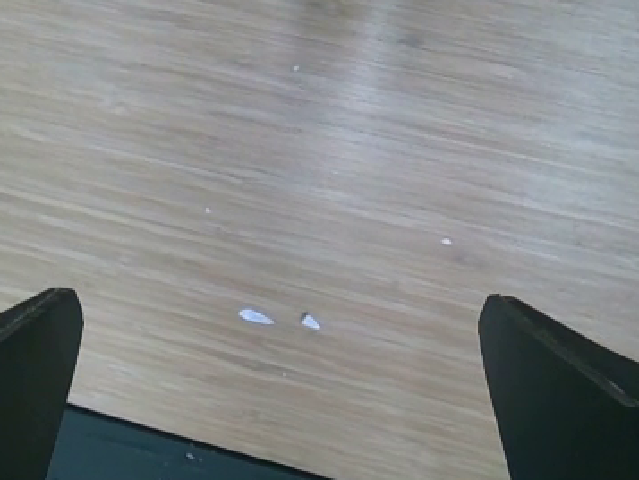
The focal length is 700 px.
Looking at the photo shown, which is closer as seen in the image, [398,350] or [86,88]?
[86,88]

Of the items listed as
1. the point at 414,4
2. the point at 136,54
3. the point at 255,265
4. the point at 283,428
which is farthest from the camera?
the point at 283,428

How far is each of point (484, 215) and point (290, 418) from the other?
156 millimetres

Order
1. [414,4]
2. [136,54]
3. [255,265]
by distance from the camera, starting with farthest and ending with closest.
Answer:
[255,265] > [136,54] > [414,4]

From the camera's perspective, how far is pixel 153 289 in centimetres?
36.0

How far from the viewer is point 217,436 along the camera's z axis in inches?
15.69

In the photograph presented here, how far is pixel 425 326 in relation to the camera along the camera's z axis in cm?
34.2

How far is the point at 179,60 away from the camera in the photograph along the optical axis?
302 millimetres

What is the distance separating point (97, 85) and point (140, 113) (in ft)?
0.077

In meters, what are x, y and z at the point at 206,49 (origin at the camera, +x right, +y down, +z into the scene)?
(-0.049, -0.082, 0.297)

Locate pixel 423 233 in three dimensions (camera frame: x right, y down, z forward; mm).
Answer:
(47, -3, 320)

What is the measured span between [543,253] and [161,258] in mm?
182

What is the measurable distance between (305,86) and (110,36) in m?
0.089

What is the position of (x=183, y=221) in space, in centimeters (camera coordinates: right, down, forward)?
(-6.6, -0.9, 33.8)

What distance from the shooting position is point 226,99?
0.306 m

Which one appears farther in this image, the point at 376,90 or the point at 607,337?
the point at 607,337

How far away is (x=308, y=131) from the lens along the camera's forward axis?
30.7 centimetres

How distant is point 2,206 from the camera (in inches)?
13.90

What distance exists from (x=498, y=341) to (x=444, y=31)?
17.2 centimetres

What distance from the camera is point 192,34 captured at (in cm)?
29.6

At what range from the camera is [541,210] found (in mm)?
305

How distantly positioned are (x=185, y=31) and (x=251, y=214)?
3.47 inches

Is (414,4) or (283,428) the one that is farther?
(283,428)
